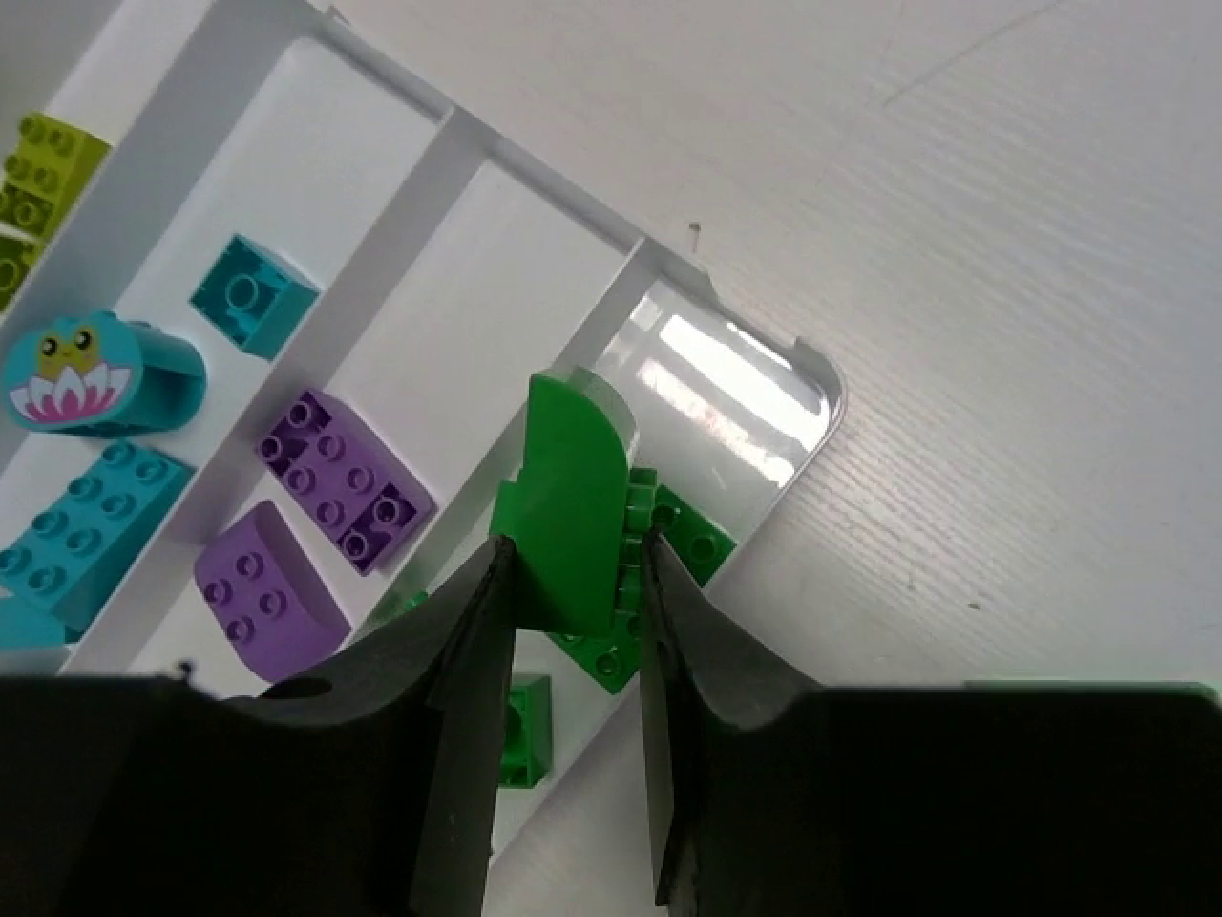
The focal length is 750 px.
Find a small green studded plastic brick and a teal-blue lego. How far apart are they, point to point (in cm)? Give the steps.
Small green studded plastic brick: at (527, 715), depth ≈ 23.3 cm
Teal-blue lego: at (65, 564), depth ≈ 25.3 cm
Gap in the image plane ≈ 16.6 cm
Depth gap = 25.3 - 23.3 = 2.0 cm
Total distance = √(gap in the image plane² + depth gap²) = √(16.6² + 2.0²) = 16.7 cm
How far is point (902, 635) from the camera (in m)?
0.233
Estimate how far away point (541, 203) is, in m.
0.266
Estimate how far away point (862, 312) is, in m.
0.242
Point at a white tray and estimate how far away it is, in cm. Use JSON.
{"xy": [468, 272], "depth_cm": 27.1}
